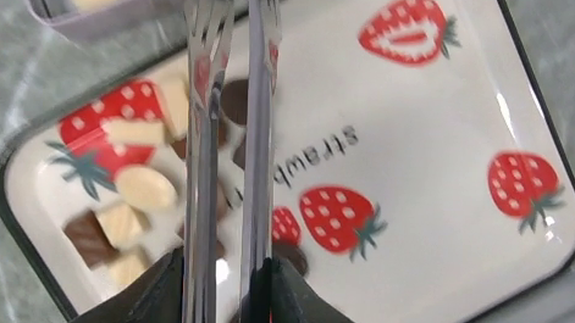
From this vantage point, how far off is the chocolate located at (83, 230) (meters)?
0.308 m or so.
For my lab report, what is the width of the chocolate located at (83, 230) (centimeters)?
Something like 2.0 cm.
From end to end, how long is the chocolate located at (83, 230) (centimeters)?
It comes to about 3.5 cm.
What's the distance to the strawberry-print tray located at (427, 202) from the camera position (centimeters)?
34.0 cm.
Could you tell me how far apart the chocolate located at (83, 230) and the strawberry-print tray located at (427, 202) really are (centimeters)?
They're about 23.7 cm apart.
